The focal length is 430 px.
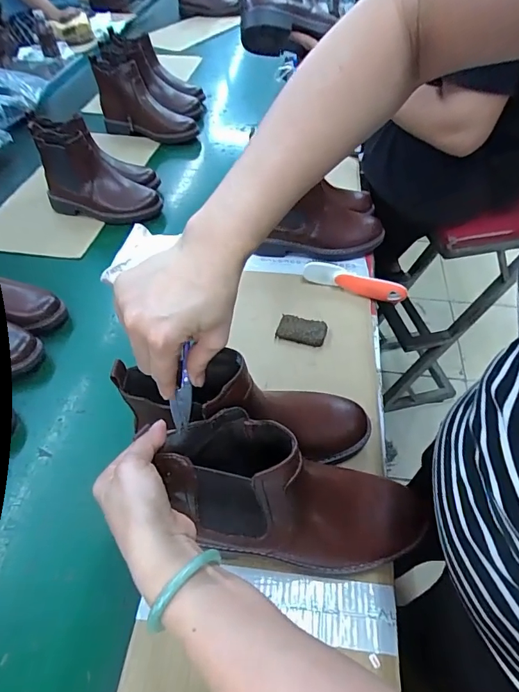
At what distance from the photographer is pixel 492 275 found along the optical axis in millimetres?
1644

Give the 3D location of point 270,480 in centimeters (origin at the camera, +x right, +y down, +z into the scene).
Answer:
(0.9, 11.0, 35.0)

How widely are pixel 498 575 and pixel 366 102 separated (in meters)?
0.343

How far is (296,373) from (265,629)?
0.376 metres

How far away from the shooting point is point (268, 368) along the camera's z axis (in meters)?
0.602

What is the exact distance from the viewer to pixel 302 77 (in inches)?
11.46

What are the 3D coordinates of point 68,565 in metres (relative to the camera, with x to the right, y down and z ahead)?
(-0.209, 0.240, 0.468)

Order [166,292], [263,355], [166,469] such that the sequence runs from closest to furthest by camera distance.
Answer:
1. [166,292]
2. [166,469]
3. [263,355]

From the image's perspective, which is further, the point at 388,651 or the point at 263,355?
the point at 263,355

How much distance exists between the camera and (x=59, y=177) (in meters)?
0.856

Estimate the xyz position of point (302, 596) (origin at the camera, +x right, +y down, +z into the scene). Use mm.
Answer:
(43, 248, 423)

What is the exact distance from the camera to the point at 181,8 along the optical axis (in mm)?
1846

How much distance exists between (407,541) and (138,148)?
42.57 inches

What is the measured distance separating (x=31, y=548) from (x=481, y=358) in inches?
58.02

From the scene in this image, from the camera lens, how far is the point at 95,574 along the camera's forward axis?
460mm

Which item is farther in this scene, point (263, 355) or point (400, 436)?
point (400, 436)

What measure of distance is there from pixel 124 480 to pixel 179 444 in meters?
0.068

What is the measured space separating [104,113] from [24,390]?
0.840 metres

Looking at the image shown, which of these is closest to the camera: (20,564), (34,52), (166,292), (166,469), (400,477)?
(166,292)

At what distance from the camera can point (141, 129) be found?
109.5 cm

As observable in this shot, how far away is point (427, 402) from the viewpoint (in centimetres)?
142.9

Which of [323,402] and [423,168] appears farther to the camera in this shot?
[423,168]

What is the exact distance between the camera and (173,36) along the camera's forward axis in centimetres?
176.5
